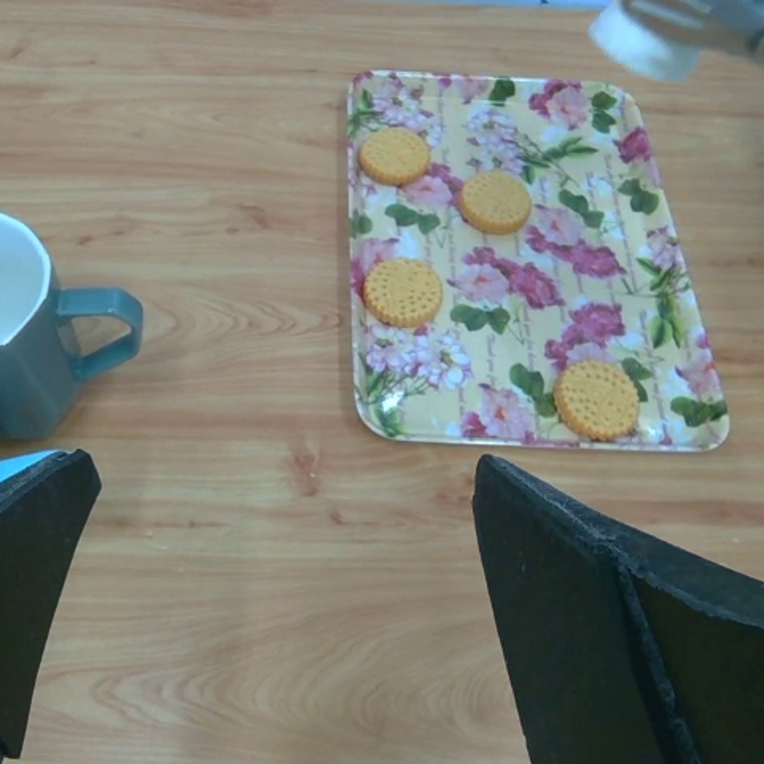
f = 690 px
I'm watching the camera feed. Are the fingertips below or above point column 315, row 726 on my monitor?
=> The fingertips appear above point column 315, row 726 in the photo.
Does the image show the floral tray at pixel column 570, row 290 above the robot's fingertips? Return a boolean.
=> True.
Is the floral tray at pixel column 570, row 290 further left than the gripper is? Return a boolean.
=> False
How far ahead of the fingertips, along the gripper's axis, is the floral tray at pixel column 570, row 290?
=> Still 24.3 cm.
